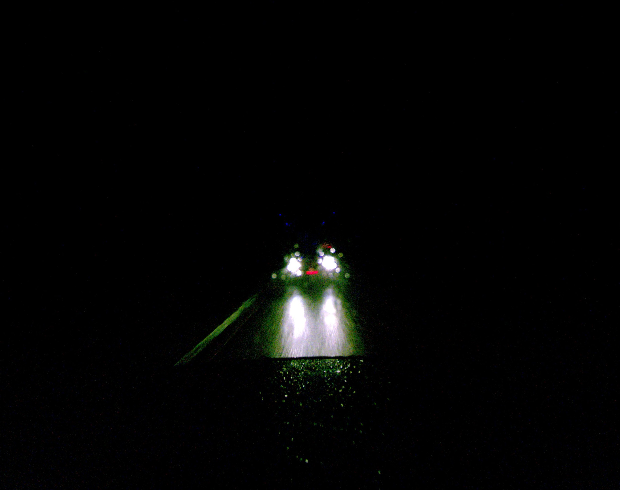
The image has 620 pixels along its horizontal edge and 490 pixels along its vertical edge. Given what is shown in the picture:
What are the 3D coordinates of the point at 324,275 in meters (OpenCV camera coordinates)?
(0.60, 1.28, 9.91)

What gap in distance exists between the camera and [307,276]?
915cm

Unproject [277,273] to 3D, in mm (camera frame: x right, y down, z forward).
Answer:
(-2044, 1588, 13076)

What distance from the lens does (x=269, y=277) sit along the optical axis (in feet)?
38.8

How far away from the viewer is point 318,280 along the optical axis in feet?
31.1

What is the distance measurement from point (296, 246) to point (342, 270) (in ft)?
214

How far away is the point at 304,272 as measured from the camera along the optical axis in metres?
9.30

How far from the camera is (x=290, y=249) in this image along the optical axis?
65698 mm

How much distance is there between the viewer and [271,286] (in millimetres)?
9328

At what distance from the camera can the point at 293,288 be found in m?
8.93

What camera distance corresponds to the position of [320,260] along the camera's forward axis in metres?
10.5

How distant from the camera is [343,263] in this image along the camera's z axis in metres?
19.4

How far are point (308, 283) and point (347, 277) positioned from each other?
2475 millimetres

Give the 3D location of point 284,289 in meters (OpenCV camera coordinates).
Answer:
(-1.05, 1.69, 8.66)
